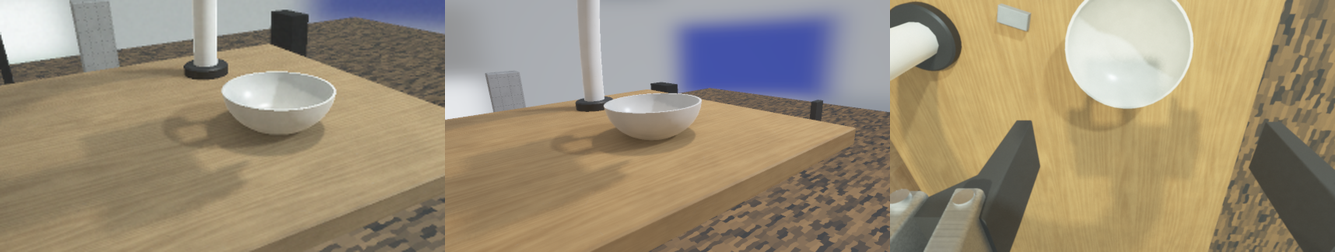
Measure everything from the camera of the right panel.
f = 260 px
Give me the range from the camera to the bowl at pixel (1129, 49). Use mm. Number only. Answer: 373
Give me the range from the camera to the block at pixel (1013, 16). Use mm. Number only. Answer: 342
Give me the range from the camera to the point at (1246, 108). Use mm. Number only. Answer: 424
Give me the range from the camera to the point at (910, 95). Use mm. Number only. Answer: 425
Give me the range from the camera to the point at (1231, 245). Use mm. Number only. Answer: 2156
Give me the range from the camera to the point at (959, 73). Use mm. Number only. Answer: 402
